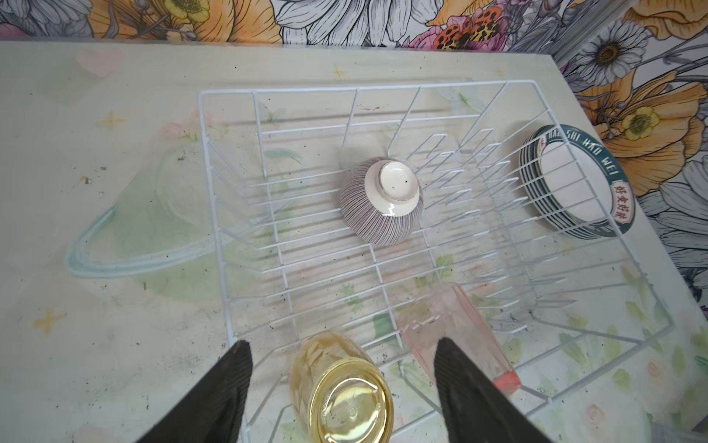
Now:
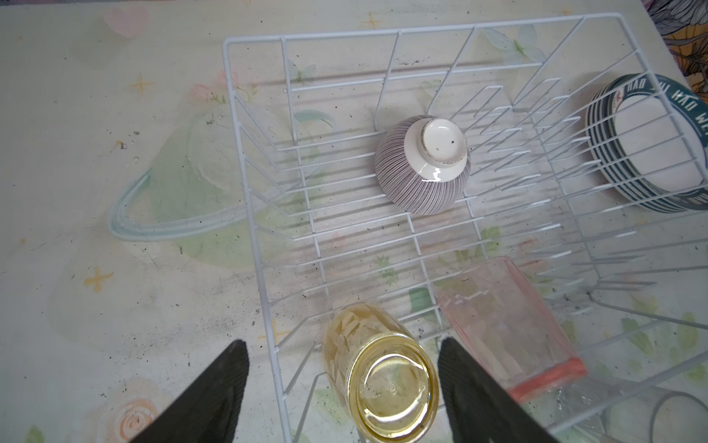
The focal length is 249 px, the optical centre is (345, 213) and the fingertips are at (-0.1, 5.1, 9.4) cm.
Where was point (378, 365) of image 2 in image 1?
[340, 391]
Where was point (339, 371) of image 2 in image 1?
[302, 400]
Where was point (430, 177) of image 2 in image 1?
[387, 212]
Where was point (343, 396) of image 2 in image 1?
[306, 424]
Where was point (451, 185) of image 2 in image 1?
[407, 219]
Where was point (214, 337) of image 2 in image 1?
[176, 376]
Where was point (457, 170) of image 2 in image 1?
[411, 206]
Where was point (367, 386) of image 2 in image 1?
[330, 414]
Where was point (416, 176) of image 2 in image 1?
[375, 211]
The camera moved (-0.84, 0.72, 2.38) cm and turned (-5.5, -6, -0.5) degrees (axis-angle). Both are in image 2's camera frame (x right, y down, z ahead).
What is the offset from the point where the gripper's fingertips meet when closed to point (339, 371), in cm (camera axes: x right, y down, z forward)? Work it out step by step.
Same point in image 1: (302, 400)
Lens distortion: small
With the camera's turn undone = (302, 400) rotated by (5.5, 6, 0.5) degrees = (329, 363)
Shift in x = 329 − 339 = -10 px
Pixels from centre = 329 − 345 = -16 px
Depth = (focal length × move right − pixels from centre × move ahead) / shift = (249 × (-0.84) − (-16) × 2.38) / (-10) = (-209.16 − (-38.08)) / (-10) = -171.08 / (-10) = 17.1 cm
Right of the camera ≈ -0.4 cm
Down from the camera ≈ 10.1 cm
Offset = (right, down, depth) − fingertips = (-0.4, 10.1, 17.1) − (-0.1, 5.1, 9.4) = (-0.3, 5.0, 7.7) cm
Would closing now pinch that exact spot? no
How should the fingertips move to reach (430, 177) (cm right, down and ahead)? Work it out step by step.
Same point in image 1: (387, 212)
Lens distortion: small
With the camera's turn undone = (387, 212) rotated by (5.5, 6, 0.5) degrees = (415, 188)
Shift in x = 415 − 430 = -15 px
Pixels from centre = 415 − 345 = 70 px
Depth = (focal length × move right − pixels from centre × move ahead) / shift = (249 × (-0.84) − 70 × 2.38) / (-15) = (-209.16 − 166.6) / (-15) = -375.76 / (-15) = 25.1 cm
Right of the camera ≈ 8.6 cm
Down from the camera ≈ -3.4 cm
Offset = (right, down, depth) − fingertips = (8.6, -3.4, 25.1) − (-0.1, 5.1, 9.4) = (8.7, -8.5, 15.7) cm
Would closing now pinch that exact spot? no
